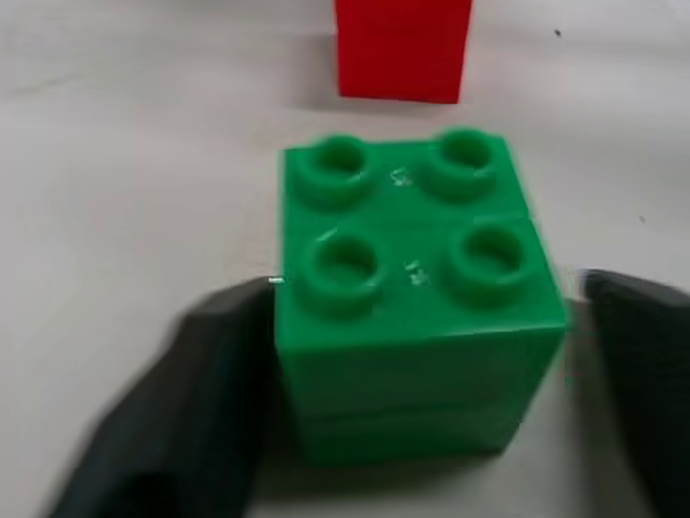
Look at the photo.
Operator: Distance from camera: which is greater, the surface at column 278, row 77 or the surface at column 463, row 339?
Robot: surface at column 278, row 77
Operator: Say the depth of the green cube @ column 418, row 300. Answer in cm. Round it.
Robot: 7
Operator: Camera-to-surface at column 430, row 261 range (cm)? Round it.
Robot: 7
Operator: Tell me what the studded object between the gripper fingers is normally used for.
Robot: It is normally used as a toy for building things by snapping pieces together.
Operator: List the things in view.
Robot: Green studded bricks, a red block, black gripper fingers, a pale surface
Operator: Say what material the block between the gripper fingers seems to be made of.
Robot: Shiny hard plastic
